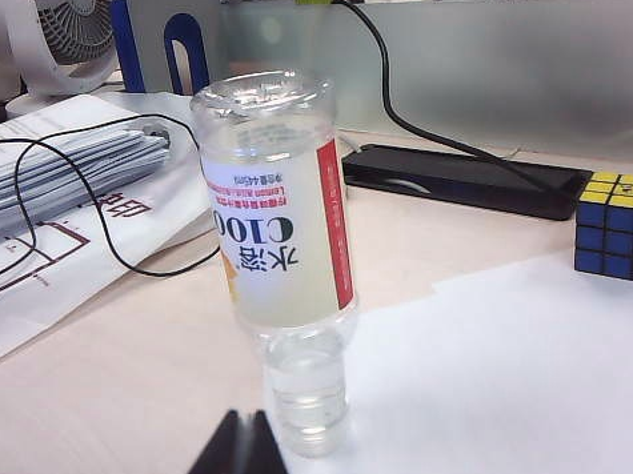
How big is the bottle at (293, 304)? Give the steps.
Real size ≈ 20.4 cm
Endpoints: (258, 73), (317, 456)
Size in the image = √((317 - 258)² + (456 - 73)²) = 388 px
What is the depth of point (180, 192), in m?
0.591
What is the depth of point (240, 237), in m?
0.268
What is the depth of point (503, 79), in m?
0.664
